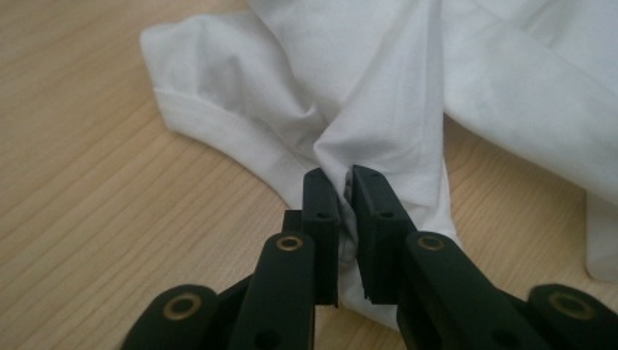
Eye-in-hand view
(1) Distance from the cloth at (365, 80) to the spot at pixel (32, 325)? In centimetres, please.
Solution: That's roughly 15.5 cm.
(2) Distance from the spot at pixel (220, 64) to the spot at pixel (407, 334)? In centimetres, please.
Solution: That's roughly 14.2 cm.
(3) Distance from the spot at pixel (31, 29) to the spot at pixel (516, 91)? In centimetres, please.
Solution: That's roughly 27.0 cm.
(4) Distance from the spot at pixel (10, 261) to the spot at pixel (72, 121)? In centimetres, please.
Solution: That's roughly 6.9 cm.
